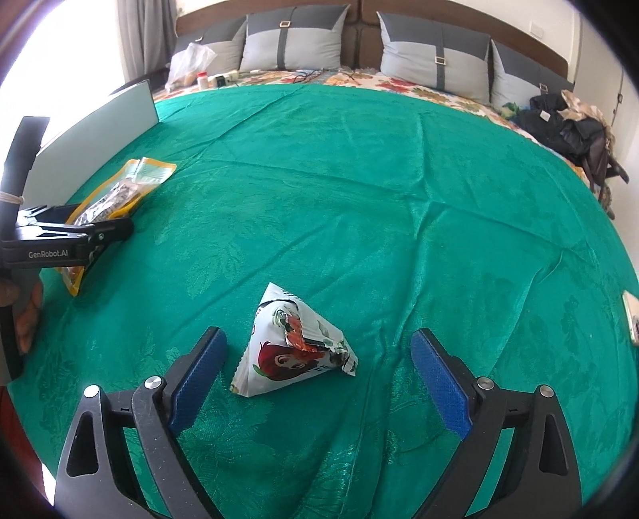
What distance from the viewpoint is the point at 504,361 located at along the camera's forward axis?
0.10m

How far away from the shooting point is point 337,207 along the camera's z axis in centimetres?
17.0

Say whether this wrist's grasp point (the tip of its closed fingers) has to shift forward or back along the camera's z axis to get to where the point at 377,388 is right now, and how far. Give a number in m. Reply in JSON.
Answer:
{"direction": "back", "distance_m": 0.031}

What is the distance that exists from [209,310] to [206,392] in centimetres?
5.0

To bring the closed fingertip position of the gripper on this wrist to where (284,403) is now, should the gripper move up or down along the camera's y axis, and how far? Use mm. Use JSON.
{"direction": "down", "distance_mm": 24}

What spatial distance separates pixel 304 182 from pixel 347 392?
0.15 m

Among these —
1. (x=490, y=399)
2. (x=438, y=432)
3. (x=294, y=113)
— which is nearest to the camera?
(x=490, y=399)

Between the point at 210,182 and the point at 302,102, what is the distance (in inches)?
9.57

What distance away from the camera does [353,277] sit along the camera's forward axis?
135mm

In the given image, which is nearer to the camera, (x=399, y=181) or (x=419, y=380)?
(x=419, y=380)

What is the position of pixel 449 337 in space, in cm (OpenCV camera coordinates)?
(7.0, 3.8, 11.1)

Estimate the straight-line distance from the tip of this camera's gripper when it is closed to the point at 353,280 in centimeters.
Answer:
3.4

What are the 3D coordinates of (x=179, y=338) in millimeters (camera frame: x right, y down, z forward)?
(-72, 39, 112)

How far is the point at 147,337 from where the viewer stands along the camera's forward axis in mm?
111

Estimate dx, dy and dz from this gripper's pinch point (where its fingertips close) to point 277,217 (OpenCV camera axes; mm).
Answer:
(-27, -68, 36)

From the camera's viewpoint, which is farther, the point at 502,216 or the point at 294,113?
the point at 294,113

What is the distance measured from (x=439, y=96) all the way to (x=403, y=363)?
3.424 feet

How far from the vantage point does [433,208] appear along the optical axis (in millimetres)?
170

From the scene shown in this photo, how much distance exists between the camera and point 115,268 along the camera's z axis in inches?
5.53

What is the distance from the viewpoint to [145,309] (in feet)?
0.40

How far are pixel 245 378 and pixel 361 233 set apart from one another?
109 mm

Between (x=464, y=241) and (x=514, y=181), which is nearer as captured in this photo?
(x=464, y=241)

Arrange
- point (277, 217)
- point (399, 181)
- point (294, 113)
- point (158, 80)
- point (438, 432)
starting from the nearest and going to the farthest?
point (438, 432)
point (277, 217)
point (399, 181)
point (294, 113)
point (158, 80)

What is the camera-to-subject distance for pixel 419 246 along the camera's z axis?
14.8 centimetres

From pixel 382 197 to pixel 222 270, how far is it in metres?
0.12

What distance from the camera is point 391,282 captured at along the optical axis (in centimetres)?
13.2

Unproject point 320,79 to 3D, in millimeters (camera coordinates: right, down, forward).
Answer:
(17, -708, 750)
